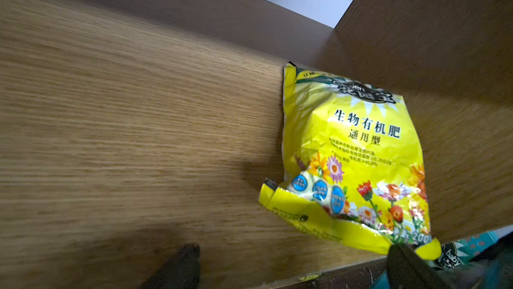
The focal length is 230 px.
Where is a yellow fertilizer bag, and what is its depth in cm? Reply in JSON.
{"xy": [351, 195], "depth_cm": 11.8}
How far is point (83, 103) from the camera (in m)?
0.11
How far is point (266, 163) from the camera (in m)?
0.14
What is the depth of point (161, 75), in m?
0.13
